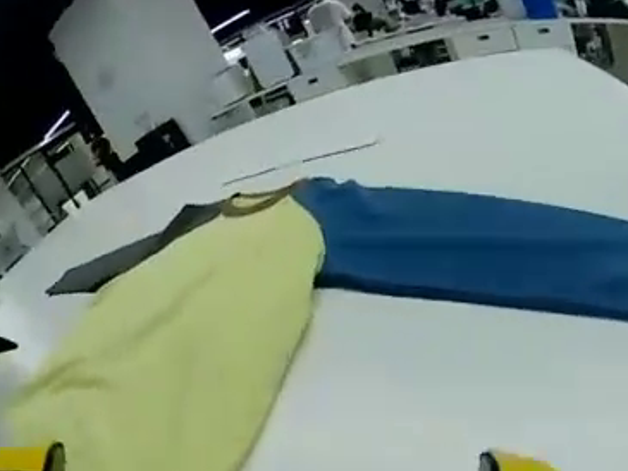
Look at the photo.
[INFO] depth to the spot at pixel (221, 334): 25.9 cm.
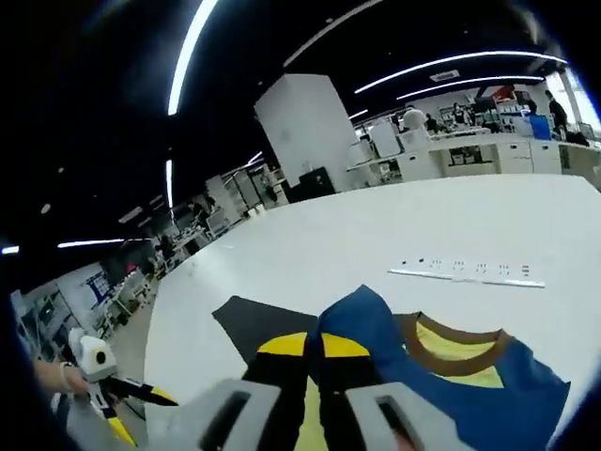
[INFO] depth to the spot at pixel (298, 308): 35.7 cm.
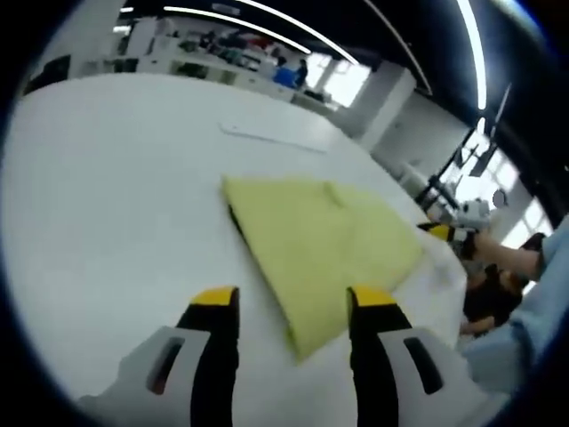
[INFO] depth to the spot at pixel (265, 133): 41.5 cm.
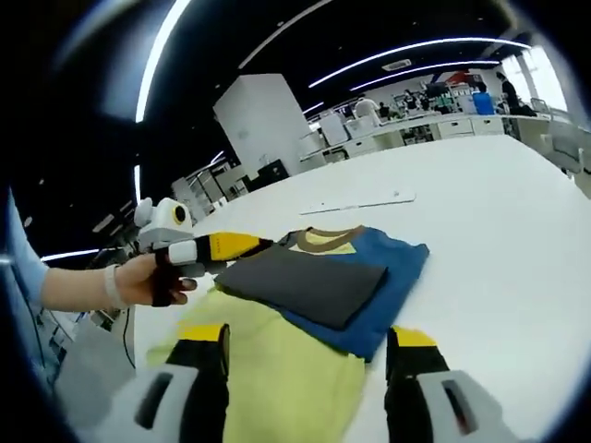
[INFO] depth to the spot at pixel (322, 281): 24.4 cm.
